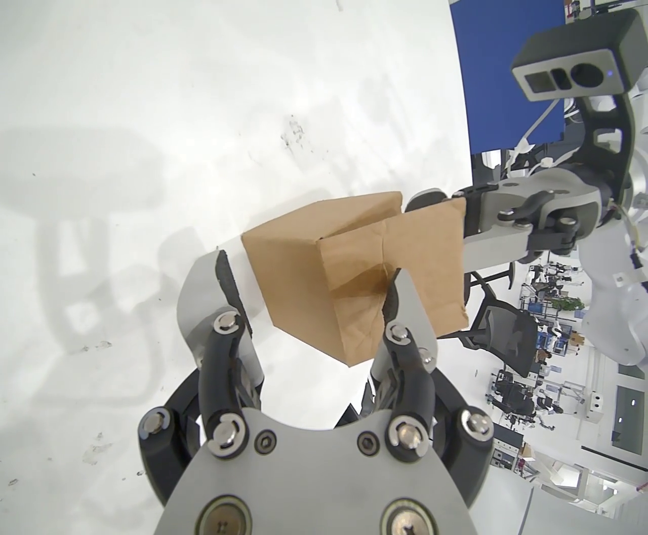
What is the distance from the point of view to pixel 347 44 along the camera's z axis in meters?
0.214

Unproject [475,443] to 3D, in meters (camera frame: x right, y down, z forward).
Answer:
(0.046, 0.048, 0.066)

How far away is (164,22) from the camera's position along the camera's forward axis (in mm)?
120

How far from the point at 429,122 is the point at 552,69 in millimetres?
233

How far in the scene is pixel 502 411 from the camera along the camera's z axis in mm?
4209

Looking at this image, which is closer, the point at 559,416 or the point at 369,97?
the point at 369,97

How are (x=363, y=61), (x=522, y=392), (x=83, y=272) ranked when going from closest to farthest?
(x=83, y=272)
(x=363, y=61)
(x=522, y=392)

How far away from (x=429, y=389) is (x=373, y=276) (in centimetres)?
6.9

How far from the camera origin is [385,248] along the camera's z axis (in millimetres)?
128

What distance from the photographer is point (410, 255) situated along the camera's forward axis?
13.2 cm

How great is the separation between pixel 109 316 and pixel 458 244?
0.196m

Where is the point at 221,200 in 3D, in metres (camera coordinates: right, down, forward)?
(-0.062, -0.048, 0.158)

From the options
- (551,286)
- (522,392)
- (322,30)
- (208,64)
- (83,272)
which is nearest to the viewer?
(83,272)

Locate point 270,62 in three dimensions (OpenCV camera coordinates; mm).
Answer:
(-33, -152, 166)

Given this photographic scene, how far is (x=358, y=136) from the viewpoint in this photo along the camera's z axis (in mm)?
241

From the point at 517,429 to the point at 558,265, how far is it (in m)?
3.942

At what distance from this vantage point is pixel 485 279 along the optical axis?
1510mm

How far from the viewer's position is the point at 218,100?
0.483 feet

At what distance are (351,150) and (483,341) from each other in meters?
1.293

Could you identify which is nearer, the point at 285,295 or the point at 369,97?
the point at 285,295

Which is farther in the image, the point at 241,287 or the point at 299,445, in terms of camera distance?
the point at 241,287

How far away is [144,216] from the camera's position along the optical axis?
130 mm

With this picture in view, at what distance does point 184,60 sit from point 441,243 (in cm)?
18.0
